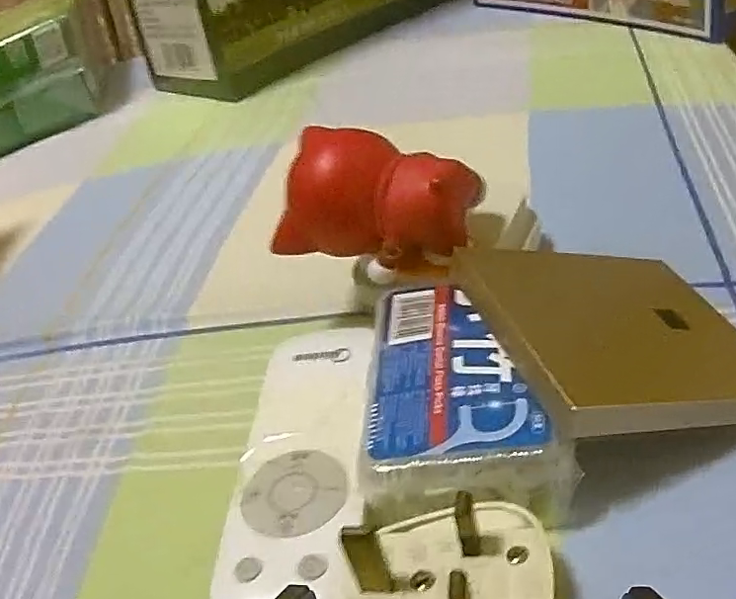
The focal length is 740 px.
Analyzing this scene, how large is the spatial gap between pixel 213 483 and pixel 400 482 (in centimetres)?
7.7

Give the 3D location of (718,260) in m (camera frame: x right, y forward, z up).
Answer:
(0.141, 0.277, 0.020)

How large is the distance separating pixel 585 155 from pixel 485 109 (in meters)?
0.09

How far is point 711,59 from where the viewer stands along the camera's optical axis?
1.476 ft

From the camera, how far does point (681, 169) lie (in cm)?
33.7

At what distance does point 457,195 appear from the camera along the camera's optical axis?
0.25 metres

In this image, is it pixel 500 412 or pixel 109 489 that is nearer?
pixel 500 412

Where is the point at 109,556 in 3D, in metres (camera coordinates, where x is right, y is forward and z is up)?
(-0.086, 0.220, -0.079)

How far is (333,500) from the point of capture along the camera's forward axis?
0.20 metres

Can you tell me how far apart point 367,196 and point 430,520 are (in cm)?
11.5

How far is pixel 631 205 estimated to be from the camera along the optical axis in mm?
318

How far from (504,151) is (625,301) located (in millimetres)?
166

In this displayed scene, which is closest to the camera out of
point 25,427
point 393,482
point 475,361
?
point 393,482

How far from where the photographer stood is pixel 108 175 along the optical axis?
1.549ft

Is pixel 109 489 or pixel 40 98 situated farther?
pixel 40 98

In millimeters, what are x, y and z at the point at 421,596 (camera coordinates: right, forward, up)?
(12, 164, -70)

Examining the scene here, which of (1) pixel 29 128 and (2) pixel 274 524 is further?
(1) pixel 29 128

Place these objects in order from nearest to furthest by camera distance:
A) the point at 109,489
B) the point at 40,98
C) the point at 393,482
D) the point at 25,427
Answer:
1. the point at 393,482
2. the point at 109,489
3. the point at 25,427
4. the point at 40,98

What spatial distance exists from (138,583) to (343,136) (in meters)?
0.17

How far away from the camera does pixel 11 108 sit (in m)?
0.55

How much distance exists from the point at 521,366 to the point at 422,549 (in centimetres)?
5.9

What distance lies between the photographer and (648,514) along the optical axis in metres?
0.19

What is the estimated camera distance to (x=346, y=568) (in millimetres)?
181
